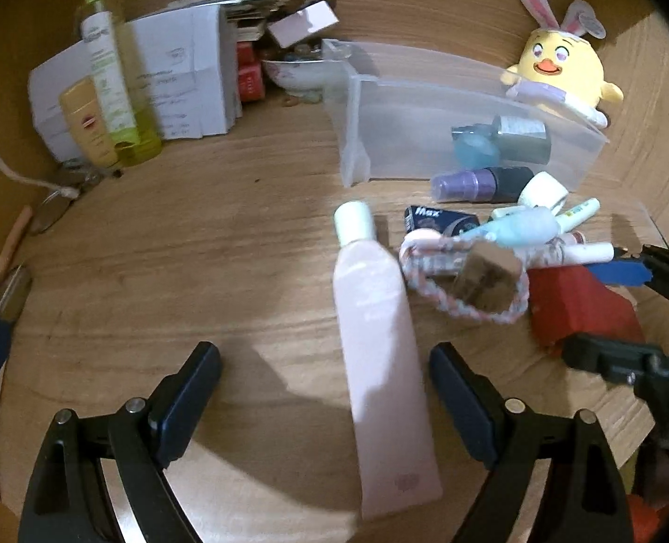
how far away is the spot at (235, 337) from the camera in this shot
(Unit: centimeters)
12.4

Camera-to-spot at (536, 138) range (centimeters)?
16.4

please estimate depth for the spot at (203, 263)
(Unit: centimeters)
14.8

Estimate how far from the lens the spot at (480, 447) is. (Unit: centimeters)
6.4

